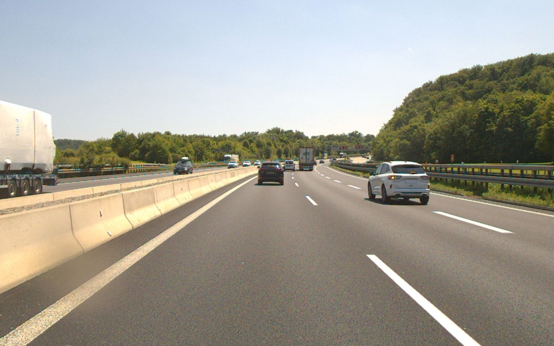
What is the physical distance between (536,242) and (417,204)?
10.5 m

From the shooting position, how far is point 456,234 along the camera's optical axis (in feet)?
42.1

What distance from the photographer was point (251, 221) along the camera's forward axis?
15.1 m

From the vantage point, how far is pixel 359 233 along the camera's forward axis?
42.8ft

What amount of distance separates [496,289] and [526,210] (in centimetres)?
1434

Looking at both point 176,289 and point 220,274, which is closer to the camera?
point 176,289

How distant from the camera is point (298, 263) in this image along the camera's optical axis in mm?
8954

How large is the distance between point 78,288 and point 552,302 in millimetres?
5492

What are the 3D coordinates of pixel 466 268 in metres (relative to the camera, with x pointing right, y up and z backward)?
(2.79, -1.34, -8.59)

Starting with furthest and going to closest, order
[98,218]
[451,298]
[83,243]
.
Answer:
[98,218] → [83,243] → [451,298]

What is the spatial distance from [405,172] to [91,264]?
50.7 feet

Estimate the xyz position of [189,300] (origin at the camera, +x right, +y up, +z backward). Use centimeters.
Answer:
(-96, -133, -645)

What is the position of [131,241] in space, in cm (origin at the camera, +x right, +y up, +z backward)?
(-278, -125, -1114)

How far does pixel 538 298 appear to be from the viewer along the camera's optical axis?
22.3 ft

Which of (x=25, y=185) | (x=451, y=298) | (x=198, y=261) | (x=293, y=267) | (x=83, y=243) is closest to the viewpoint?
(x=451, y=298)

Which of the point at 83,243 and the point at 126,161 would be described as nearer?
the point at 83,243

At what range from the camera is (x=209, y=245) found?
1063cm

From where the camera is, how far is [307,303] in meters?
6.39

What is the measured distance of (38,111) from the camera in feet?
91.7

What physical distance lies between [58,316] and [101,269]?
2.56 metres

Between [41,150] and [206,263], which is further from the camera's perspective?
[41,150]

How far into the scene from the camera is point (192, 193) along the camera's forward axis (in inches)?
941

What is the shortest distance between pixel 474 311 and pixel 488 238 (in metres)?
6.65
